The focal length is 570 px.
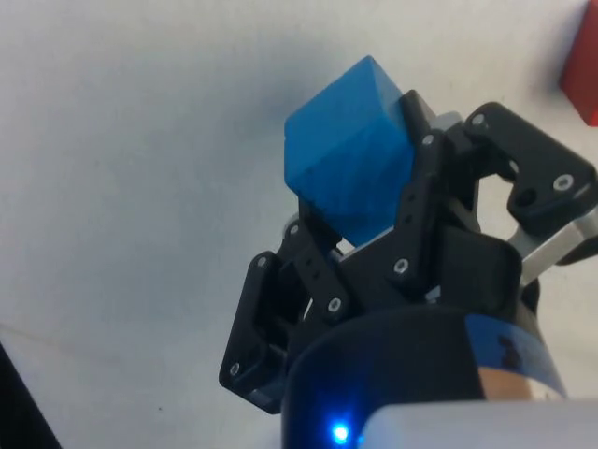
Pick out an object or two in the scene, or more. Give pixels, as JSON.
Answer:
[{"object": "cube", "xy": [350, 172]}]

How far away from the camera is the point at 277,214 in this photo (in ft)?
1.325

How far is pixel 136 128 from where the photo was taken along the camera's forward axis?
35.9 cm

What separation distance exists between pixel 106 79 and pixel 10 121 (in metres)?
0.072

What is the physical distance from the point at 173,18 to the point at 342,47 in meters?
0.094

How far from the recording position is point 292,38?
0.318 m

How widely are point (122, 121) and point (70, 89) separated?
0.034m

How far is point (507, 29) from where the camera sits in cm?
31.4

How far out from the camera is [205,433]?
602mm

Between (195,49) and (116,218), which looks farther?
(116,218)

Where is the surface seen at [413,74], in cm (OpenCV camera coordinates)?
(6.5, -9.3, 33.2)

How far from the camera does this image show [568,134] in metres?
0.357

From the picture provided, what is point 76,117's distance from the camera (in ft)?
1.162

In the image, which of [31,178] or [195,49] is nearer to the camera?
[195,49]

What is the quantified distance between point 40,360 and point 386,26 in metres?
0.420

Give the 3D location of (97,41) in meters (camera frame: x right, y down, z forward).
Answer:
(-0.114, -0.108, 0.322)

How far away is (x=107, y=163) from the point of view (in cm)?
37.7

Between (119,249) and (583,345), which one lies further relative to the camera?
(583,345)
